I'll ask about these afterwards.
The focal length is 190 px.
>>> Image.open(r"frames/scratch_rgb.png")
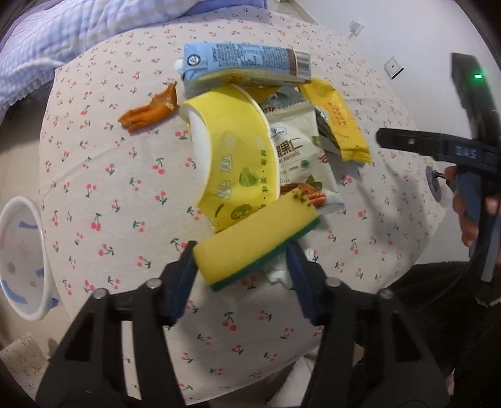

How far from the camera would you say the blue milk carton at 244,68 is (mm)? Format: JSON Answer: {"answer_mm": 129}
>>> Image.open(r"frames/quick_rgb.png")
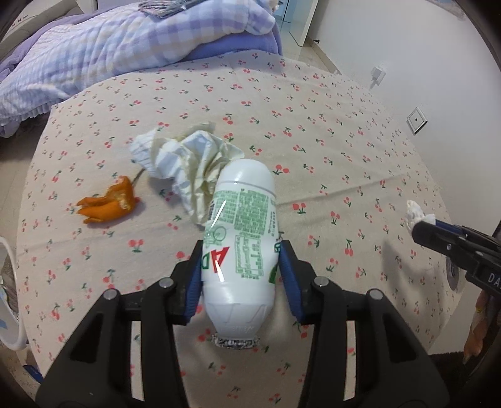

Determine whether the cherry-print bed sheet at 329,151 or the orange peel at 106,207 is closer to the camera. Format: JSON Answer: {"answer": "orange peel"}
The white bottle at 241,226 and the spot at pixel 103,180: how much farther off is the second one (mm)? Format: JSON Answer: {"answer_mm": 55}
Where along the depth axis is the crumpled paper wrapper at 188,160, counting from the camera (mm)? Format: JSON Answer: {"answer_mm": 141}
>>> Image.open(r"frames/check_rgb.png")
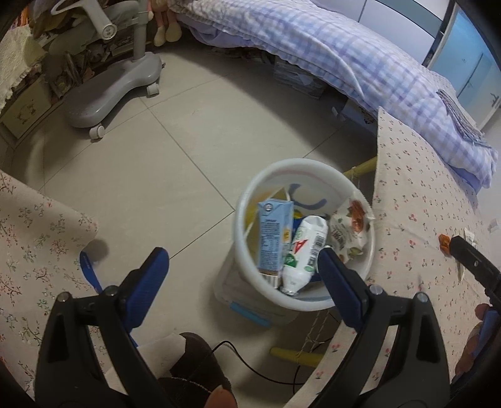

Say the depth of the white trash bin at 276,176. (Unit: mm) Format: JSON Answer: {"answer_mm": 245}
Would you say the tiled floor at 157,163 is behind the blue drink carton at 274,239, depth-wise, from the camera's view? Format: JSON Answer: {"answer": true}
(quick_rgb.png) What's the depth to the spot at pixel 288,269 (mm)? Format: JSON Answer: {"answer_mm": 92}
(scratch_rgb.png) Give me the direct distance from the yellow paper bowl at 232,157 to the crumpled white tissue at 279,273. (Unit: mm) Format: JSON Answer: {"answer_mm": 104}
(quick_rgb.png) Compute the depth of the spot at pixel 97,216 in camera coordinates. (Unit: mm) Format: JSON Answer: {"answer_mm": 134}
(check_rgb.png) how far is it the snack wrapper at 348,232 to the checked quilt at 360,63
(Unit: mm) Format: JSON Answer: {"answer_mm": 514}
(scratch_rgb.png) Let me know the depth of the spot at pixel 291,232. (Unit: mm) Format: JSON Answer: {"answer_mm": 114}
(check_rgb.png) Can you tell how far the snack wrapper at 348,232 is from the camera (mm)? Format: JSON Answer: {"answer_mm": 214}
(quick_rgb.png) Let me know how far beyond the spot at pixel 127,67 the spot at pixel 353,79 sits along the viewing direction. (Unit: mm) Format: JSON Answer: {"answer_mm": 658}
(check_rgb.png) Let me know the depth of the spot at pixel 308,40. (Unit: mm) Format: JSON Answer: {"answer_mm": 441}
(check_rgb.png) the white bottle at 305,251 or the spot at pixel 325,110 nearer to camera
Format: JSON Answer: {"answer": "white bottle at 305,251"}
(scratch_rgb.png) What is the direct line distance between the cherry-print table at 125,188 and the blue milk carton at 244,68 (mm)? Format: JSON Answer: {"answer_mm": 151}
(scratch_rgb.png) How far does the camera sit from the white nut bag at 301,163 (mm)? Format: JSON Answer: {"answer_mm": 149}
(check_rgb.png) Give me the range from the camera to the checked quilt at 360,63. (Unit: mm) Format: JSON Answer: {"answer_mm": 382}
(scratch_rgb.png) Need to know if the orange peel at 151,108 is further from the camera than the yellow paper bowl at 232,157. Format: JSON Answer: {"answer": true}
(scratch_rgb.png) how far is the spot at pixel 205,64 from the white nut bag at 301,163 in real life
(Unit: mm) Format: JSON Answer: {"answer_mm": 109}
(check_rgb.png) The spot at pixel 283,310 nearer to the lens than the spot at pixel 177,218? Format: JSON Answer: {"answer": true}
